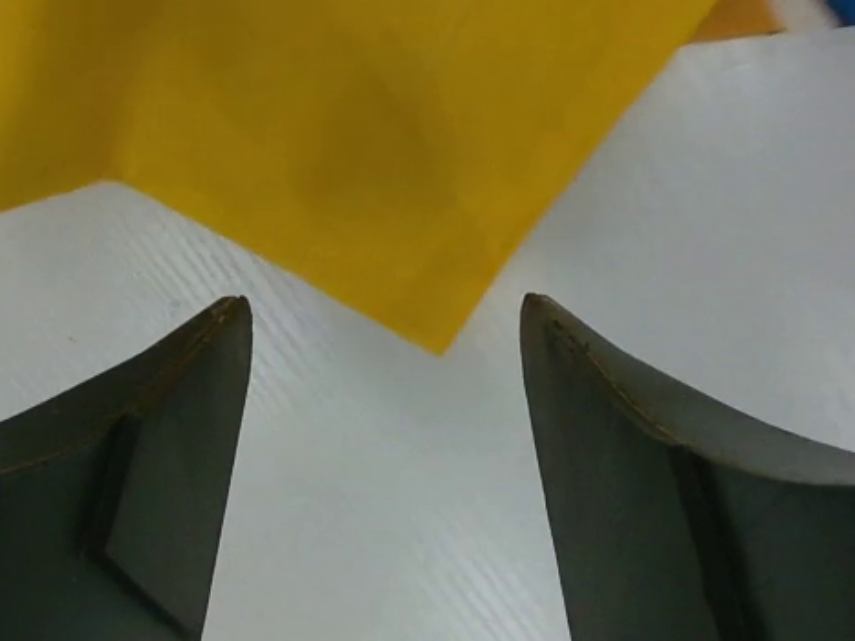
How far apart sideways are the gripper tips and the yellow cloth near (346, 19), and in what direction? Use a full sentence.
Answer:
The side offset from the fingertips to the yellow cloth near (346, 19) works out to 0.8 cm to the left.
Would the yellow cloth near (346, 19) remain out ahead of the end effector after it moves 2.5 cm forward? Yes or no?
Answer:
Yes.
